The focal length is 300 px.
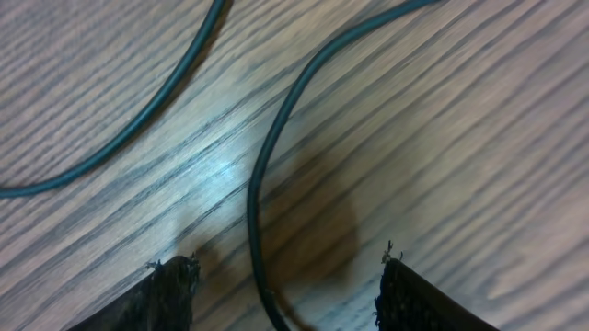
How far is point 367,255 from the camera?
112 millimetres

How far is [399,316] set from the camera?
0.269ft

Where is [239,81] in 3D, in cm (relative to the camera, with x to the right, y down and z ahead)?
(-1.9, -3.1, 11.1)

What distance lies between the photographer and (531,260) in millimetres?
115

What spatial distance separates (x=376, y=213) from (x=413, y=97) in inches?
1.82

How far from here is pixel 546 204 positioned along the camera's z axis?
0.378 feet

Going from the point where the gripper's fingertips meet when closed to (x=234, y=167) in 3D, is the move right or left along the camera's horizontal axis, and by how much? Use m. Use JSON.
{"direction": "left", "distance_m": 0.021}

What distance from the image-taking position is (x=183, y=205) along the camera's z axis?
110 millimetres

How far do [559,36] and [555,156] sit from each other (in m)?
0.047

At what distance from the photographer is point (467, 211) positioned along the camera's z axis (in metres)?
0.114

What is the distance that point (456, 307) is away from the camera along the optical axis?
6.4cm

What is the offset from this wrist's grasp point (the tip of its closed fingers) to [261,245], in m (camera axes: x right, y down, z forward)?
(-0.011, -0.004, 0.016)

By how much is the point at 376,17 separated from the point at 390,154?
2.08 inches

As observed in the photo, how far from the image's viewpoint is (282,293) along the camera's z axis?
0.111 metres

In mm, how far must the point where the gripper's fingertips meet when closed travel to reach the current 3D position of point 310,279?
20

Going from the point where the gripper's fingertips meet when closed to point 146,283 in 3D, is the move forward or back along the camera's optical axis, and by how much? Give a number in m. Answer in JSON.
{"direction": "back", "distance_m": 0.023}

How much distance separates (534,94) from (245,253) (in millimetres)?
127

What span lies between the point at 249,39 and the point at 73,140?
75 millimetres

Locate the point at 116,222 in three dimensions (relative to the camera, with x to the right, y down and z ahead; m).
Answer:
(-0.064, 0.022, 0.109)

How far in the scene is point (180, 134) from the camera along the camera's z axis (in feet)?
0.360

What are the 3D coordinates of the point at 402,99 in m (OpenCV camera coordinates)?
(0.042, -0.025, 0.113)

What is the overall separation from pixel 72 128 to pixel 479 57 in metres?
0.156
